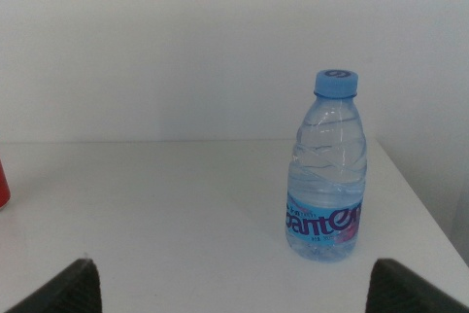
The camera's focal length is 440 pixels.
Looking at this photo, what's the depth of the bottle?
=> 36.1 cm
Tell me if the blue cap is wider than 6.8 cm.
=> no
Looking at the picture, what's the actual width of the bottle?
=> 6.1 cm
What is the longest dimension of the bottle?
=> 16.5 cm
